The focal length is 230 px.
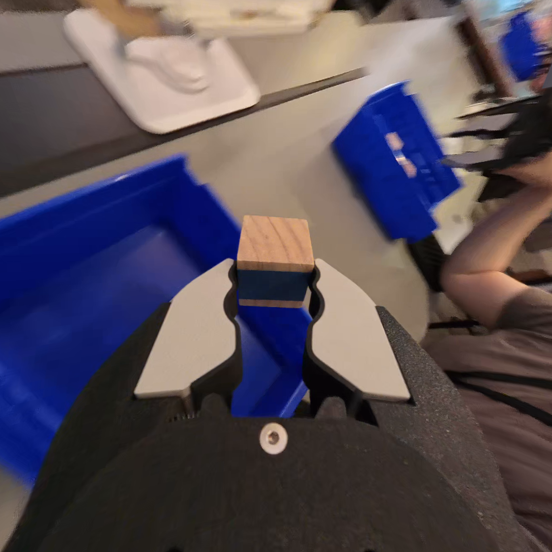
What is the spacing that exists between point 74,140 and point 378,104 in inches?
22.99

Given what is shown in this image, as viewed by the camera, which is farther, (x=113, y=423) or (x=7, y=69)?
(x=7, y=69)

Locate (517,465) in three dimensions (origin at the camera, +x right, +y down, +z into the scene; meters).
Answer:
(0.286, 0.224, 0.274)

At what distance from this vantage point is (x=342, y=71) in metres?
0.582

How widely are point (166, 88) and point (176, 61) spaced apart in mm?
47

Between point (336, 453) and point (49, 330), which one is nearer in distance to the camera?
point (336, 453)

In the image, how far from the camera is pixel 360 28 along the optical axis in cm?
67.8

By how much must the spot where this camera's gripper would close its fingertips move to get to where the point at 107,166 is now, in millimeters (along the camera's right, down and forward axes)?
(-198, -122, 130)

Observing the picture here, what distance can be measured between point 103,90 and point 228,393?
15.65 inches

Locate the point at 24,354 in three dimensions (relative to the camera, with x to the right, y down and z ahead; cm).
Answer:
(-22.4, 7.0, 20.6)

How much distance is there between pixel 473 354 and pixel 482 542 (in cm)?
51.0

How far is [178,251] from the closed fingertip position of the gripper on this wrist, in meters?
0.195

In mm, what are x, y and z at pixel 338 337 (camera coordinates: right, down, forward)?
(21, 21, 79)

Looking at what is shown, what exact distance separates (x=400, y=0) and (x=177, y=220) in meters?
4.264

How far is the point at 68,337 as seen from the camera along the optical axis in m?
0.224

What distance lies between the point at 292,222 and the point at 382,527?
0.124 m

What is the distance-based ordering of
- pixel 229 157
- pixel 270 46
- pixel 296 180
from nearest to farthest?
pixel 229 157, pixel 296 180, pixel 270 46

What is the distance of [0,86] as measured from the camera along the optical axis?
0.239 m

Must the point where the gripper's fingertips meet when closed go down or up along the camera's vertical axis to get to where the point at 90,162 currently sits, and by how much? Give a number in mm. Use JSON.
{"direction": "up", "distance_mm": 123}

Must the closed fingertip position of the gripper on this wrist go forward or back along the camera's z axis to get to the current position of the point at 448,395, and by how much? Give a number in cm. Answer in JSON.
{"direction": "back", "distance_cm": 8.2}

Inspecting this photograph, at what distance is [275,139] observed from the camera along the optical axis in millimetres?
420

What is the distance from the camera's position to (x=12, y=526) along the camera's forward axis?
0.604ft

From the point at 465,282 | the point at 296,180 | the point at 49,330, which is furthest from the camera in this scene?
the point at 465,282

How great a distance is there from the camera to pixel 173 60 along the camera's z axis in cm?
33.3

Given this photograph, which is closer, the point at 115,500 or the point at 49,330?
the point at 115,500

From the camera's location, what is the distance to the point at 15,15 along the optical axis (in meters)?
0.258

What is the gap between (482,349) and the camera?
1.365 ft
